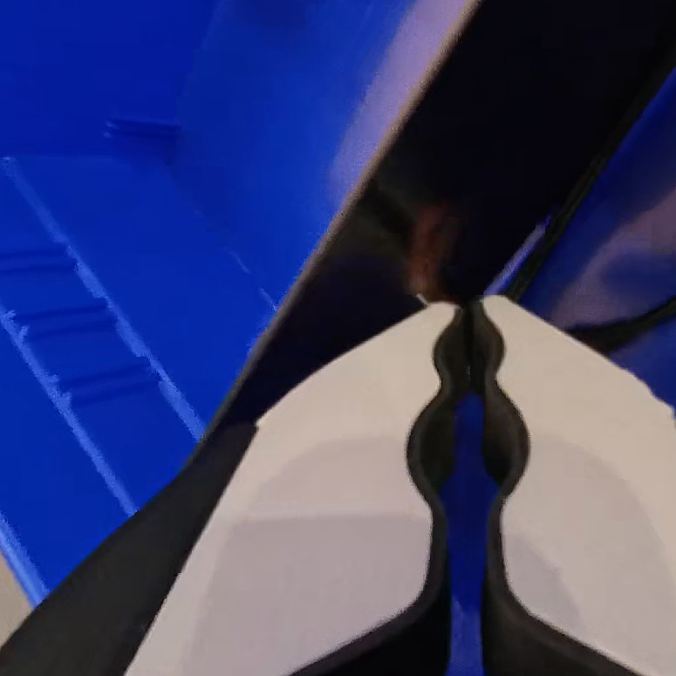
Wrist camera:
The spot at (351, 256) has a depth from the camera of 12.1 centimeters.
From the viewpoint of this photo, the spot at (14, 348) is 19.9 centimeters away.
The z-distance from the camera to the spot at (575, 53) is 11.3 centimeters.
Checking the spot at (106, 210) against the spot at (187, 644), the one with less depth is the spot at (187, 644).
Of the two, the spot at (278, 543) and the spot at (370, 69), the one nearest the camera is the spot at (278, 543).
